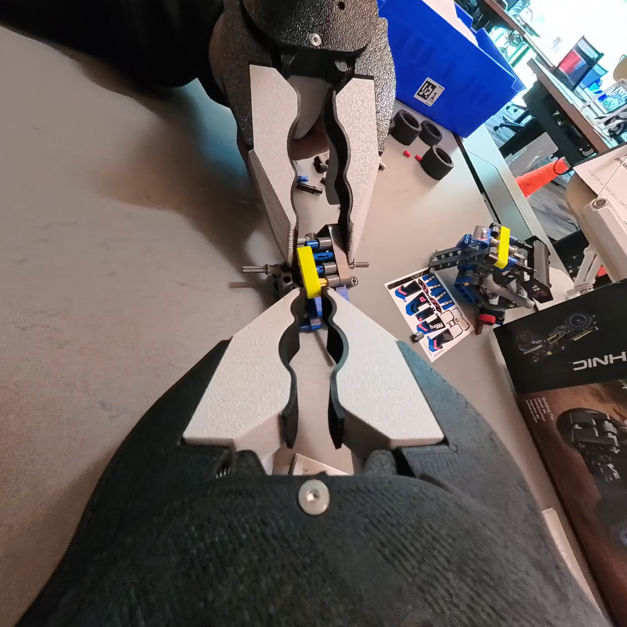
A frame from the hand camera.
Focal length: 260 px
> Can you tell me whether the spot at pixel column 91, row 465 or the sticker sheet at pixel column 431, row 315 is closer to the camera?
spot at pixel column 91, row 465
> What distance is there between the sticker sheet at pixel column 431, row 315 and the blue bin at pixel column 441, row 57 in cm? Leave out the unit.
41.5
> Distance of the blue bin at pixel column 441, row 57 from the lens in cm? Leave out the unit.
39.1
